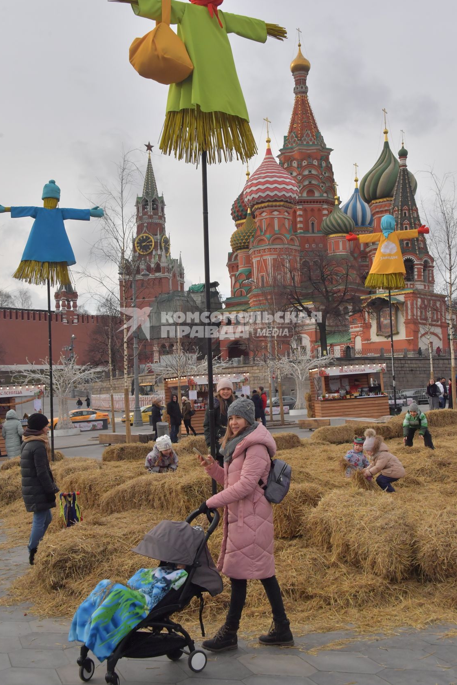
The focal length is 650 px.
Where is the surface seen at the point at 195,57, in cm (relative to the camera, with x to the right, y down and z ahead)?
(-32, -273, 613)

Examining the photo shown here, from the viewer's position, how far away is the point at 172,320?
70.2 m

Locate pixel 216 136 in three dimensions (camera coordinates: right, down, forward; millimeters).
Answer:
(-120, -2025, 6310)

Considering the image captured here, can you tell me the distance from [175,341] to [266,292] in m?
13.6

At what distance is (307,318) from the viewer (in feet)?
180

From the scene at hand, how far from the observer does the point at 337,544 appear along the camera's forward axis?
233 inches

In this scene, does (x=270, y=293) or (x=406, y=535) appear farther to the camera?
(x=270, y=293)

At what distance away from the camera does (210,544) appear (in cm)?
646

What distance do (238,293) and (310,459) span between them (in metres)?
60.1

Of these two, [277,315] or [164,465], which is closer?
[164,465]

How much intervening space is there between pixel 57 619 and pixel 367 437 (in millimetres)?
4910

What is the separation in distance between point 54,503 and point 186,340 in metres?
55.9

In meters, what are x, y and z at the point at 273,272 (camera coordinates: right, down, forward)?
(4.13, -6.36, 59.06)

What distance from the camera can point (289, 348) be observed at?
174 ft

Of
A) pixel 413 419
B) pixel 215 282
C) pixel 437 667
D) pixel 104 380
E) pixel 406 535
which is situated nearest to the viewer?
pixel 437 667

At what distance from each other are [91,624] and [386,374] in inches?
1793

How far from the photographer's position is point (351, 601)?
518 cm

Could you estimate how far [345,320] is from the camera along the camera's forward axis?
60.3 metres

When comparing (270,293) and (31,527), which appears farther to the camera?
(270,293)

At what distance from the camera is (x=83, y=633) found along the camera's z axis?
3.95m

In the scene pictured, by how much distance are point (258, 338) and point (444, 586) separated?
166ft

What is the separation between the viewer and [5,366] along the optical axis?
64.3 metres

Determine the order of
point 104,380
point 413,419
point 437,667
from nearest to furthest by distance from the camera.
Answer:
1. point 437,667
2. point 413,419
3. point 104,380
